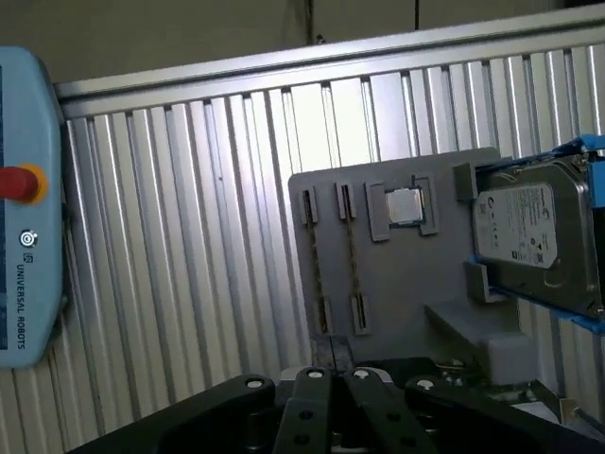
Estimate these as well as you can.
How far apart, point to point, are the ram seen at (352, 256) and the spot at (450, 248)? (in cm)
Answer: 9.6
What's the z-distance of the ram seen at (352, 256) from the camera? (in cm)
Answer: 36.3
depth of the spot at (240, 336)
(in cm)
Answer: 37.7
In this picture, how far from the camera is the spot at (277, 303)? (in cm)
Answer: 37.5
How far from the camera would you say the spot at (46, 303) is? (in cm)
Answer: 34.1
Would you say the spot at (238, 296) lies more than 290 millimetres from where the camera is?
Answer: Yep
